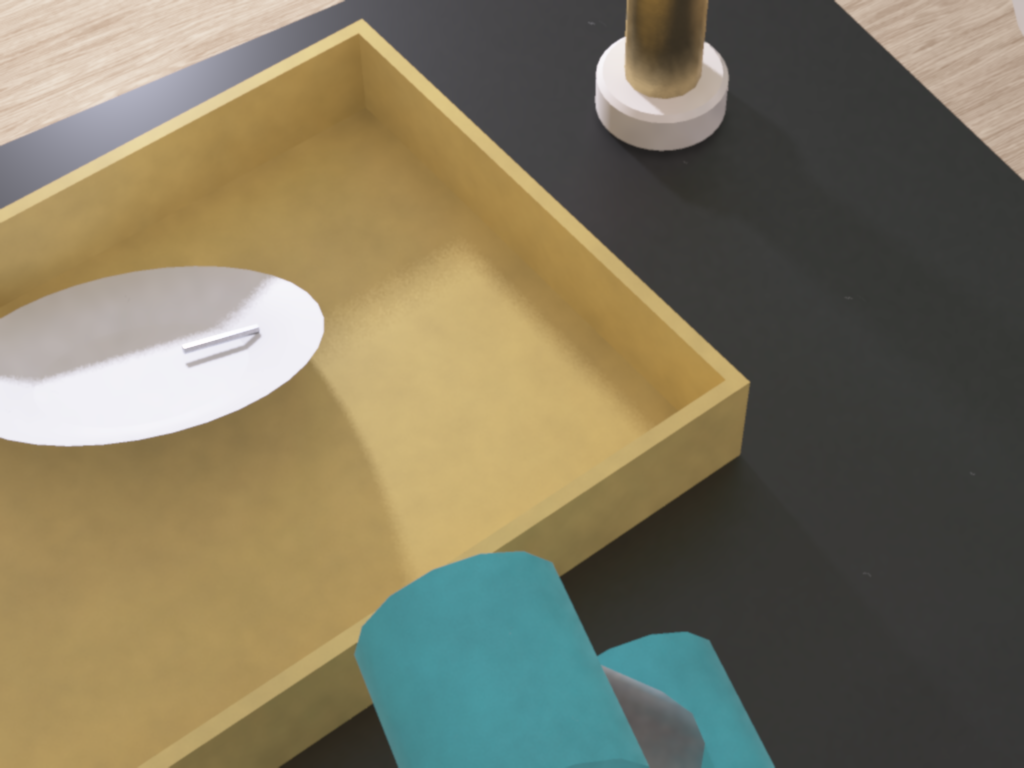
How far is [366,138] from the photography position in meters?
1.43

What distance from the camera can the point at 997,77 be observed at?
2452 millimetres

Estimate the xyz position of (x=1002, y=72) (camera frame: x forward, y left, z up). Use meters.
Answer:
(2.457, -0.595, 0.378)

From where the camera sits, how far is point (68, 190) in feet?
4.30

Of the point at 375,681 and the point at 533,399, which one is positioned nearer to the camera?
the point at 375,681

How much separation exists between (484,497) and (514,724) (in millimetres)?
431

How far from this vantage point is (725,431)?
1.23 metres

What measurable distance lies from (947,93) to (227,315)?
1362 millimetres

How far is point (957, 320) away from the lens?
1328 millimetres

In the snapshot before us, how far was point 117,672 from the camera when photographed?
3.856ft

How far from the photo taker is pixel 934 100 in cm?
144.9

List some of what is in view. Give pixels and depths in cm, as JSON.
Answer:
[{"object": "plate", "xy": [136, 359], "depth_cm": 128.2}]

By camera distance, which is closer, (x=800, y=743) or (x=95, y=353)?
(x=800, y=743)

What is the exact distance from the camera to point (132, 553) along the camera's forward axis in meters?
1.22

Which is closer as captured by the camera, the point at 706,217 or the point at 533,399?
the point at 533,399

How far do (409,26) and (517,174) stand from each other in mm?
245

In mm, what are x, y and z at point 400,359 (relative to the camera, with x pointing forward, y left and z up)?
(1311, 72, 16)

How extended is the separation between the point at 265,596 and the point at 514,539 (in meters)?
0.17
